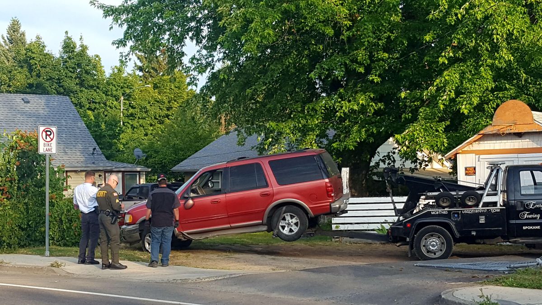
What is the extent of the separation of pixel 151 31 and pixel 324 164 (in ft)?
35.2

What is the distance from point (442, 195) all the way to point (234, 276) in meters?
4.54

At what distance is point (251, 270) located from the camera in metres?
13.1

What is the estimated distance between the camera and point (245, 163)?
15.3 meters

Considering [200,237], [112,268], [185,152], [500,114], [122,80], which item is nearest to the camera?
[112,268]

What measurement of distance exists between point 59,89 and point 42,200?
37.3 meters

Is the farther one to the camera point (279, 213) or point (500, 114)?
point (500, 114)

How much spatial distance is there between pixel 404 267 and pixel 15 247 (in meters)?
9.56

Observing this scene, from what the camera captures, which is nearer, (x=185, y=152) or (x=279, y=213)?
(x=279, y=213)

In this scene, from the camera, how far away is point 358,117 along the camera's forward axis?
20.5 meters

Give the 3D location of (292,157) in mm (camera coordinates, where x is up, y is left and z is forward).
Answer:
(-121, -478, 15047)

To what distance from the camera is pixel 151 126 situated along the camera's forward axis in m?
59.8

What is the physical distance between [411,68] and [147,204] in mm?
10116

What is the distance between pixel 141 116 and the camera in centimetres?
5809

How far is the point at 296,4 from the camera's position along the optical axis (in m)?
19.3

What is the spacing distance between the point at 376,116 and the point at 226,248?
22.4 ft

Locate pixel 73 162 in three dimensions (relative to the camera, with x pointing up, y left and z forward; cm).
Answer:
(-49, 923, 3156)

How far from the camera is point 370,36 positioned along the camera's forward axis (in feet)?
63.3

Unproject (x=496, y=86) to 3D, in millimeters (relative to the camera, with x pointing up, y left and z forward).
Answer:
(1968, -6673, 20031)

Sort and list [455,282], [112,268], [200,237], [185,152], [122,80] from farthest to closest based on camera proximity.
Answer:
[122,80] > [185,152] > [200,237] > [112,268] > [455,282]

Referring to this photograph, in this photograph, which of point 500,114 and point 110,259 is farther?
point 500,114

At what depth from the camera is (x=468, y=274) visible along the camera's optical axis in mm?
11555

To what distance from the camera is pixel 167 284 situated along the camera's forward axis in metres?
11.2
